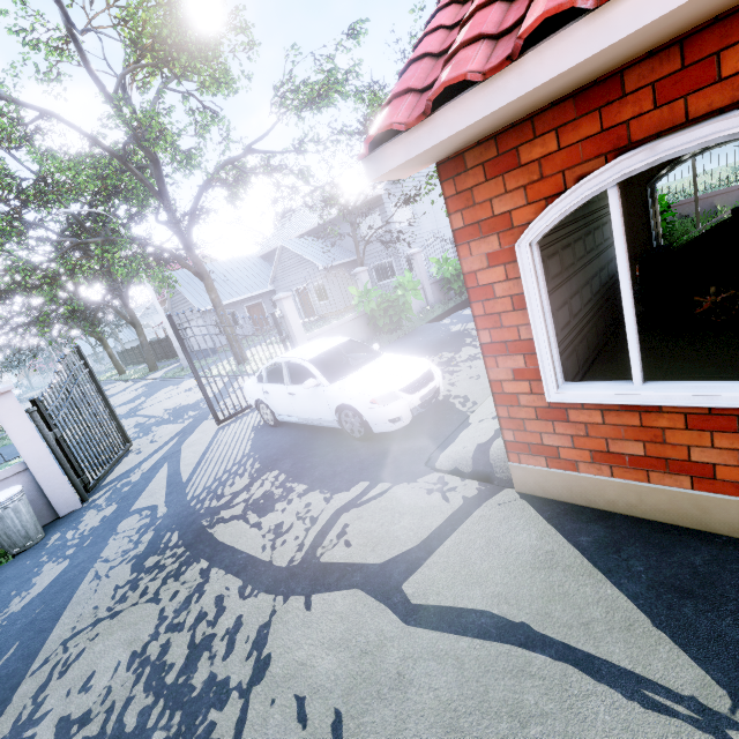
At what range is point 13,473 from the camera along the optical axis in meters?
6.50

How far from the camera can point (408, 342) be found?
11.5 meters

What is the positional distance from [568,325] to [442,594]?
3.40 m

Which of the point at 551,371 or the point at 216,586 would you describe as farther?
the point at 216,586

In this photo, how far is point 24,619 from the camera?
4.29 metres

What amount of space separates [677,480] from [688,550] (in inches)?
18.7

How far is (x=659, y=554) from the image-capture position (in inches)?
104

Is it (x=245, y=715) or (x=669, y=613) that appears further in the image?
(x=245, y=715)

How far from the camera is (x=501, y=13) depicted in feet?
7.40

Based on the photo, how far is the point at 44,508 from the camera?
6.78 metres

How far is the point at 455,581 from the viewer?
2975mm

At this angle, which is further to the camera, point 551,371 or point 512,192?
point 551,371

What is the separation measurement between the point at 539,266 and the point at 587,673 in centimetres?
260

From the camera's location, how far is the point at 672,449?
2639 mm

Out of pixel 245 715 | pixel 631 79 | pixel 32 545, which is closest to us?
pixel 631 79

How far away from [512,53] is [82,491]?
9.22 metres

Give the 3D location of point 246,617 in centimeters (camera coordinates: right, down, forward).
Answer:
(-110, 221, 330)

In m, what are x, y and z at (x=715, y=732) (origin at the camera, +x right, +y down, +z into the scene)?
(1.65, 1.73, 1.76)

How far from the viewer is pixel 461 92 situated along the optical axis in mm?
2379

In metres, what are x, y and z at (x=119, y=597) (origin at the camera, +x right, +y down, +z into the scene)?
(-2.79, 2.54, 4.12)

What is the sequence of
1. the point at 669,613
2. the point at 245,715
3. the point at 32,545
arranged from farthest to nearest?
the point at 32,545 > the point at 245,715 > the point at 669,613

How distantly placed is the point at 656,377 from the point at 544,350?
236cm

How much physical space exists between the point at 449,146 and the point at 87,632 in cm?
556
